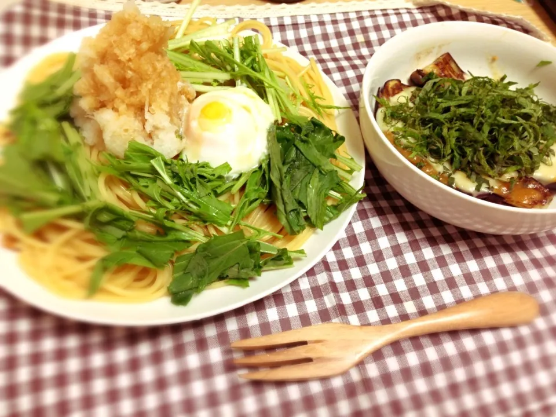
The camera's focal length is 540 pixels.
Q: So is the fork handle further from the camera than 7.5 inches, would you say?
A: Yes.
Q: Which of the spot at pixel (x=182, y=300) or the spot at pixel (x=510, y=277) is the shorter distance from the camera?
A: Of the two, the spot at pixel (x=182, y=300) and the spot at pixel (x=510, y=277), the one nearest the camera is the spot at pixel (x=182, y=300).
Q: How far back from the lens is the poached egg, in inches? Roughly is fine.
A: The poached egg lies at roughly 13 inches from the camera.
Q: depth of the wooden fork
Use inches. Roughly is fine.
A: The estimated depth of the wooden fork from the camera is 12 inches.
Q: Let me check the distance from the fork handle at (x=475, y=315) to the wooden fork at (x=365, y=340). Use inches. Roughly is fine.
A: As the crow flies, the fork handle at (x=475, y=315) to the wooden fork at (x=365, y=340) is 3 inches.
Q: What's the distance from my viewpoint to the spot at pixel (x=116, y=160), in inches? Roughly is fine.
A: From the viewpoint of this photo, the spot at pixel (x=116, y=160) is 12 inches away.
